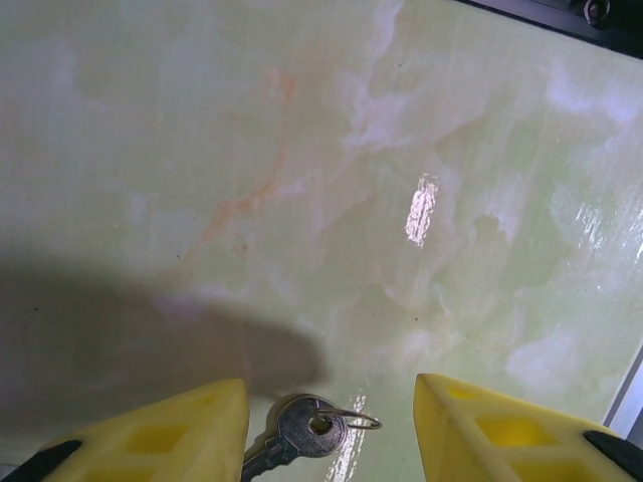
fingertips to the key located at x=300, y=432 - 8 mm to the left, 17 mm down, 4 mm forward
